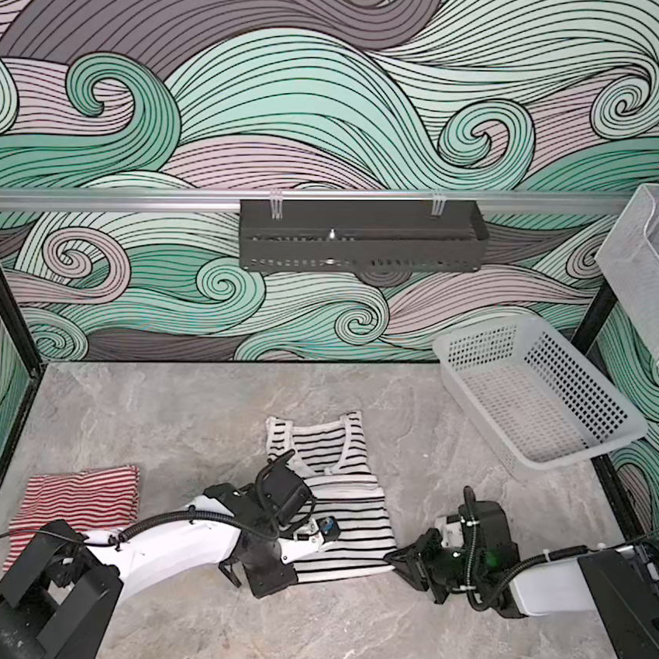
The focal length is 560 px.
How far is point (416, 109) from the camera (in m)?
0.87
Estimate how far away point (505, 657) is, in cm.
84.4
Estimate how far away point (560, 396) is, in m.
1.14
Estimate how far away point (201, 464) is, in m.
1.07
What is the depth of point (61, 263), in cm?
109.1
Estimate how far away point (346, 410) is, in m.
1.15
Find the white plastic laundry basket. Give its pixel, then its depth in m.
(536, 403), 1.157 m
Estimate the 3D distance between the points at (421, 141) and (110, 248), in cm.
58.4
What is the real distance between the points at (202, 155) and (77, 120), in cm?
19.6
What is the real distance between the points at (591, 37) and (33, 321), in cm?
108.3
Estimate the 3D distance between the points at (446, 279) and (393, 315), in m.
0.13
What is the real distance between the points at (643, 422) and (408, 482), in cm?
43.2
